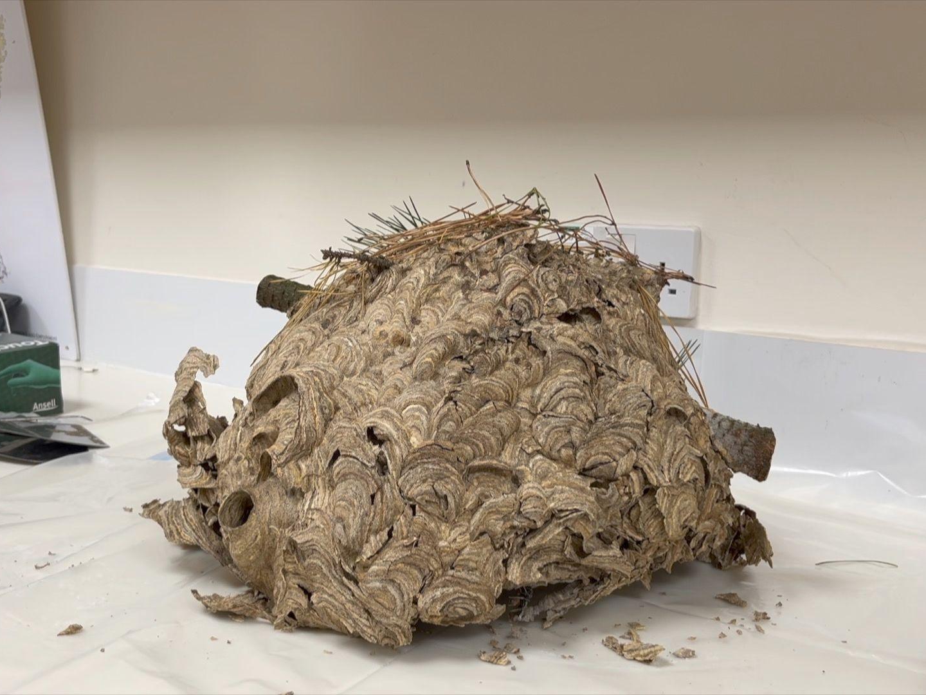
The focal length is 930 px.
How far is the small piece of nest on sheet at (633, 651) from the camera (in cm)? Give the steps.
Endpoints: (602, 641), (662, 654)
Physical size ≈ 5.0 cm
Apparent size = √((662 − 602)² + (654 − 641)²) = 61 px
Distance = focal length × physical size / apparent size = 930 × 5.0 / 61 = 76.2 cm
